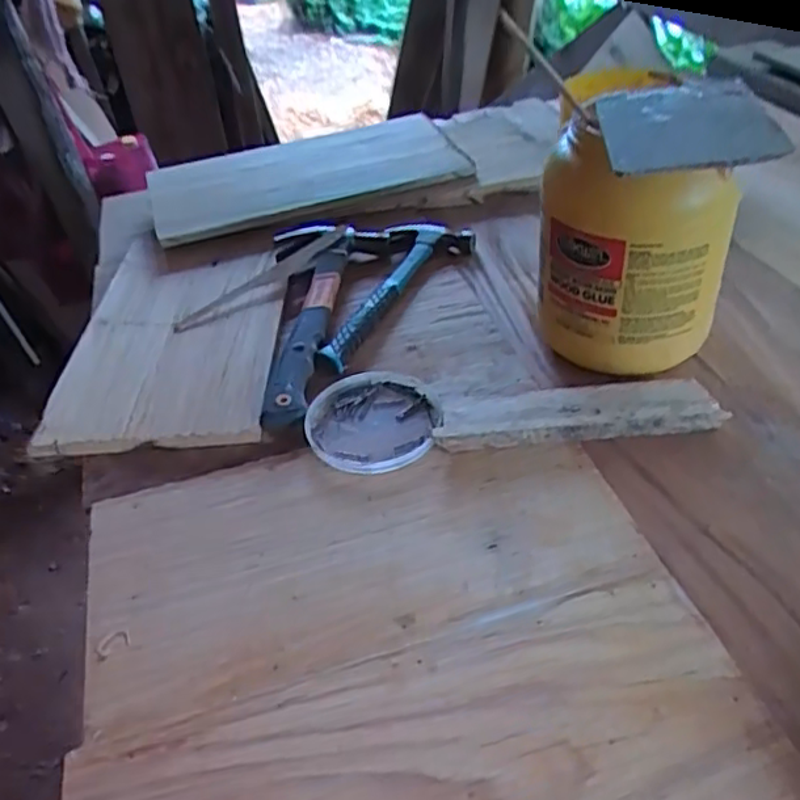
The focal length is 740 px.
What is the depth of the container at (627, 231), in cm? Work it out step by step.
Edge pixels: (659, 76), (593, 370)
Real span ≈ 26.7 cm
Apparent span = sqrt((659 - 593)^2 + (370 - 76)^2) = 301 px
Depth = focal length * real span / apparent span = 740 * 26.7 / 301 = 65.6 cm
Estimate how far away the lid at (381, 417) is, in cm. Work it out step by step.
Edge pixels: (304, 422), (443, 422)
Real span ≈ 12.5 cm
Apparent span = 443 - 304 = 139 px
Depth = focal length * real span / apparent span = 740 * 12.5 / 139 = 66.5 cm
